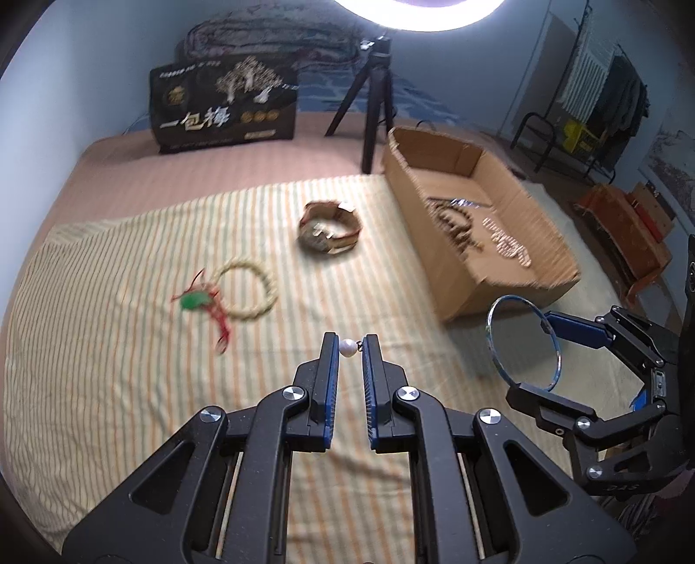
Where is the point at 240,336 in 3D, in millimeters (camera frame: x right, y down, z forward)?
(-80, 46, 183)

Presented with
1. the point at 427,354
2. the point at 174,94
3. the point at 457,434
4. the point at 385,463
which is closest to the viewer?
the point at 457,434

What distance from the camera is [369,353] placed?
0.352 feet

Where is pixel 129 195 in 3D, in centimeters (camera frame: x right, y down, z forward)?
(-28.7, -10.2, 25.3)

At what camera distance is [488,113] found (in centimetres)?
156.2

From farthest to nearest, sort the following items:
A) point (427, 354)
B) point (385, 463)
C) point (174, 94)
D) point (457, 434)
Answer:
point (174, 94), point (427, 354), point (385, 463), point (457, 434)

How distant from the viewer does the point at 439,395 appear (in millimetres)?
178

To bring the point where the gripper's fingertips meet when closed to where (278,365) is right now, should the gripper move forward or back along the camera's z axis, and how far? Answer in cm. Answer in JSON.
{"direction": "forward", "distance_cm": 4.4}

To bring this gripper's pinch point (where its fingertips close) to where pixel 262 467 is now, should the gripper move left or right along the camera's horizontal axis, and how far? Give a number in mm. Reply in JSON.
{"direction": "left", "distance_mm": 21}

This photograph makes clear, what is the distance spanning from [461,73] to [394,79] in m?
0.79

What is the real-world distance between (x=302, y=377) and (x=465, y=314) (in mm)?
161

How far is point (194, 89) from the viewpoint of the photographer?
26.6 centimetres

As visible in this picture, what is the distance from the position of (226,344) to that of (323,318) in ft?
0.25

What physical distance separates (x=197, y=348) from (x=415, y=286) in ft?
0.62

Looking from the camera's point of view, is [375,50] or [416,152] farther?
[416,152]

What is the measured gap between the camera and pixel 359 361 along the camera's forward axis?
18.6cm

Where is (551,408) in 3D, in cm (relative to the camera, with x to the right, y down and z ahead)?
(10.1, 6.8, 9.2)

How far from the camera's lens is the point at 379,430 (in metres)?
0.07

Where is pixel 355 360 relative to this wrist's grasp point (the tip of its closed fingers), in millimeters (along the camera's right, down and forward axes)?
(5, 28, 56)

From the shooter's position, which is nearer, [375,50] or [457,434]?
[457,434]

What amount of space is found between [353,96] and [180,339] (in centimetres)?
38.6

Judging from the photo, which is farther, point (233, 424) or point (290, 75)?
point (290, 75)

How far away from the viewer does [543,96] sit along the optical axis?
4.496ft

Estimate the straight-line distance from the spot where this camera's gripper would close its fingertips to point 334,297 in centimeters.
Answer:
8.7

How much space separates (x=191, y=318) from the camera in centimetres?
18.2

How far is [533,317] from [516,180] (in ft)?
0.60

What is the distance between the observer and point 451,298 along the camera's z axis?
0.20 meters
